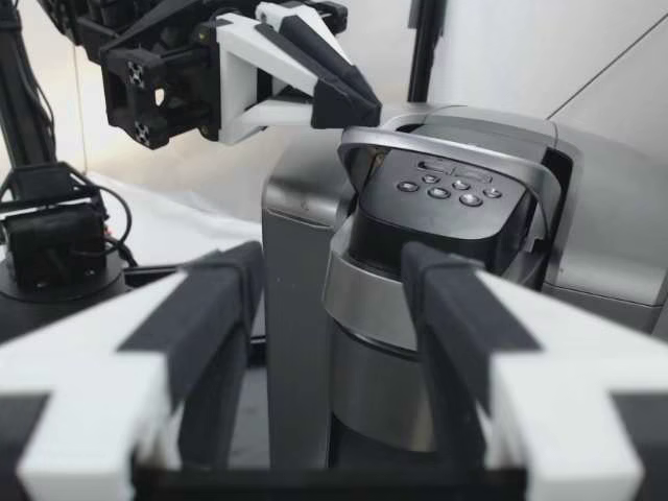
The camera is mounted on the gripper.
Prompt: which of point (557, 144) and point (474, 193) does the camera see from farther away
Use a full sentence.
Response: As for point (557, 144) and point (474, 193), the farther away is point (557, 144).

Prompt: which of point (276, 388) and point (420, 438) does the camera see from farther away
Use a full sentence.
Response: As for point (276, 388) and point (420, 438), the farther away is point (276, 388).

